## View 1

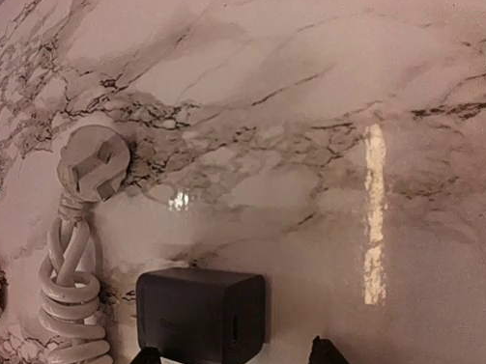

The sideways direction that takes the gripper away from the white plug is right.
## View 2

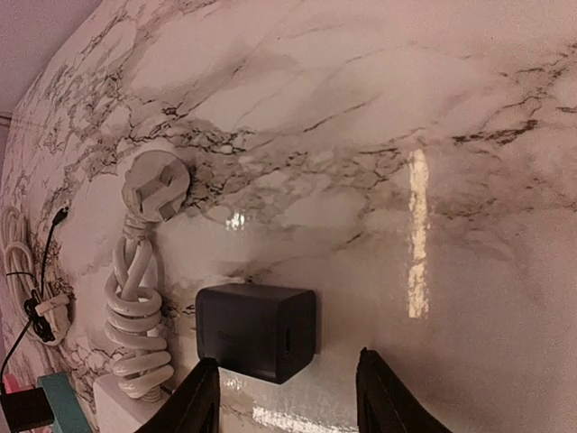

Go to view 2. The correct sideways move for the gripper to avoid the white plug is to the right.
